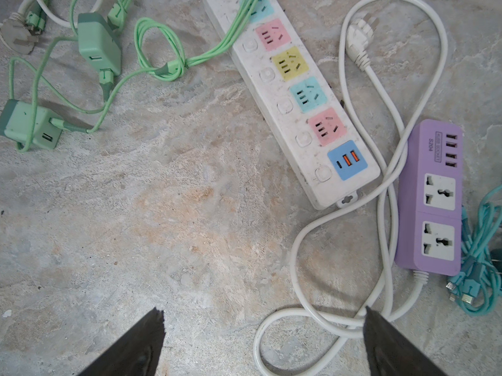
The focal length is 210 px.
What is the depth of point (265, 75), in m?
0.24
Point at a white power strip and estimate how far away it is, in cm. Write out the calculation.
Location: (332, 161)
Edge pixels: (247, 25), (355, 200)
Span in the image = √((355 - 247)² + (200 - 25)²) = 206 px
Actual span ≈ 23.6 cm
Depth = focal length · actual span / span in the image = 210 · 23.6 / 206 = 24.1 cm
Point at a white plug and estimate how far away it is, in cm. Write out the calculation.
Location: (359, 37)
Edge pixels: (346, 37), (370, 42)
Span in the image = √((370 - 346)² + (42 - 37)²) = 25 px
Actual span ≈ 3.1 cm
Depth = focal length · actual span / span in the image = 210 · 3.1 / 25 = 26.0 cm
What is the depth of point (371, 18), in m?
0.30
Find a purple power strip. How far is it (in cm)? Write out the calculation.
Location: (430, 193)
Edge pixels: (427, 271), (434, 120)
Span in the image = √((434 - 427)² + (271 - 120)²) = 151 px
Actual span ≈ 15.9 cm
Depth = focal length · actual span / span in the image = 210 · 15.9 / 151 = 22.1 cm
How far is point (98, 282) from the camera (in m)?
0.23
